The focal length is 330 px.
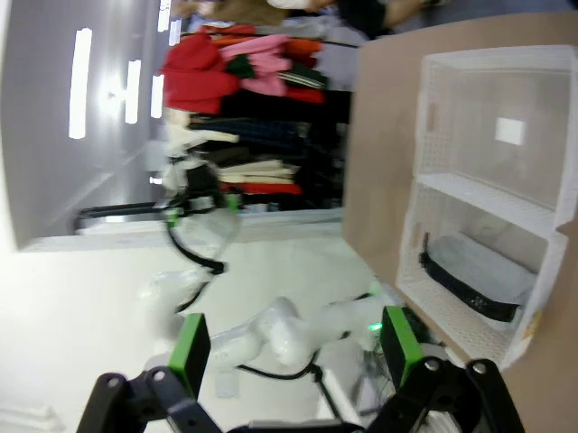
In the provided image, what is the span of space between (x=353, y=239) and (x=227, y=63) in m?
1.18

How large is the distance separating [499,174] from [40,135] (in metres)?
2.64

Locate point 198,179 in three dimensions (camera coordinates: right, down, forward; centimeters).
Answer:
(-17.0, -7.9, 58.3)

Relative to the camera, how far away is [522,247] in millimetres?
389

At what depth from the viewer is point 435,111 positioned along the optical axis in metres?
0.50

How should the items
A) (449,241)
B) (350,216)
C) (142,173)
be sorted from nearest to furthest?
(449,241) < (350,216) < (142,173)

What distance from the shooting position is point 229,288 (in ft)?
6.48

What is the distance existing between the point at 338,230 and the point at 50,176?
7.338 feet

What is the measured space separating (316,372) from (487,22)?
1.38 metres

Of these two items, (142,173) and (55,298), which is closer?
(55,298)

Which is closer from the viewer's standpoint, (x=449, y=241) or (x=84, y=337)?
(x=449, y=241)

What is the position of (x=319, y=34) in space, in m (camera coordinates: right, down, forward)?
(0.274, -1.804, 2.783)

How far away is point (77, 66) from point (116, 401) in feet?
10.76

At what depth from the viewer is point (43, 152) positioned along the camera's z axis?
1.92 m

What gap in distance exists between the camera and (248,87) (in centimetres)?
161.5

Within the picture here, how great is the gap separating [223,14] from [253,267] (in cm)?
208.1

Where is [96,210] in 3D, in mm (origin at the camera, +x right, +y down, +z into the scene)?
(-1345, -84, 1995)

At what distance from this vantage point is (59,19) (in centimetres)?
175.9

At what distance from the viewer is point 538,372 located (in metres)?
0.34

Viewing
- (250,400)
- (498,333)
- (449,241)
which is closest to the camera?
(498,333)

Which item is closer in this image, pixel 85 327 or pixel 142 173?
pixel 85 327

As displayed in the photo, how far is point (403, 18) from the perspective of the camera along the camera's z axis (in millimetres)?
1476

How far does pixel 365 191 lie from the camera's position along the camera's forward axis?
2.858 feet
